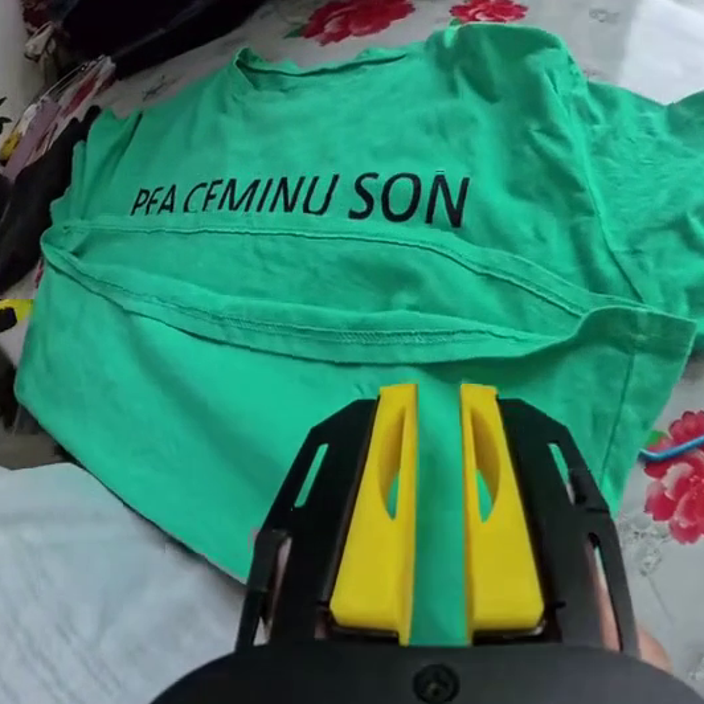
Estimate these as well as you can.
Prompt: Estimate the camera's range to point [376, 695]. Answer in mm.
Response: about 38 mm

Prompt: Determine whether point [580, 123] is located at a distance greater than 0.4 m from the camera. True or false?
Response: false

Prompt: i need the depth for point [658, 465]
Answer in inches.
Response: about 6 in

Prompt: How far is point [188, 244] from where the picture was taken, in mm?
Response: about 333 mm

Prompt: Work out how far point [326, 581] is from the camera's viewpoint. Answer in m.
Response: about 0.06 m

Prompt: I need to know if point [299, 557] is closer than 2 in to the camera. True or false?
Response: false

